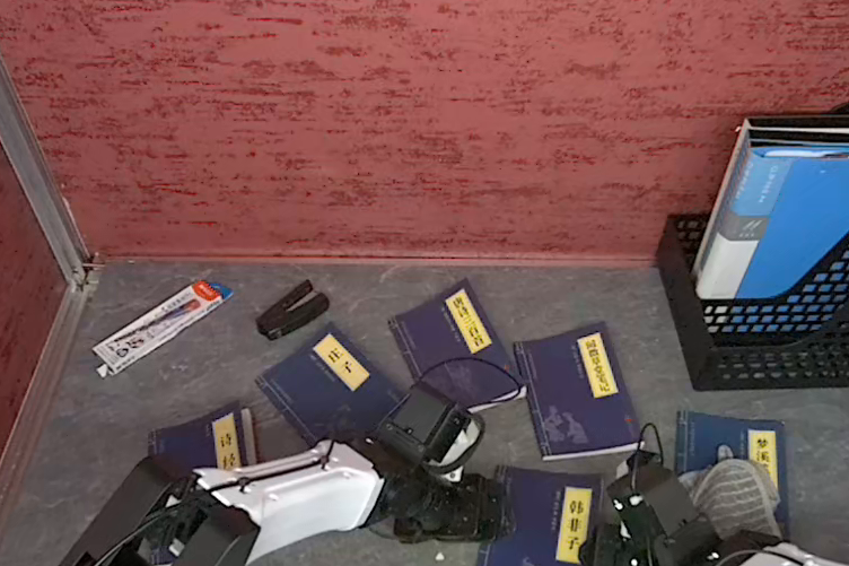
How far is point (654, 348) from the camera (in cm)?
113.8
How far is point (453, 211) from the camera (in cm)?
118.6
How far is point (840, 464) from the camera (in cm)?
102.5
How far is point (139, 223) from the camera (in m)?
1.22
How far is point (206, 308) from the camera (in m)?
1.16
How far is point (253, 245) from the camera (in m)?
1.25
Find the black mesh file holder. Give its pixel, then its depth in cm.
(796, 325), 112.0 cm
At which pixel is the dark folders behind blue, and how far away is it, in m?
(762, 137), 0.942 m
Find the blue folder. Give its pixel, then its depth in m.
(777, 212), 0.958 m
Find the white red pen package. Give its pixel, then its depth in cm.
(192, 301), 116.5 cm
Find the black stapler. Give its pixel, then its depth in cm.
(307, 302), 116.0 cm
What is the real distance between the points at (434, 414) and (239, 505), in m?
0.26
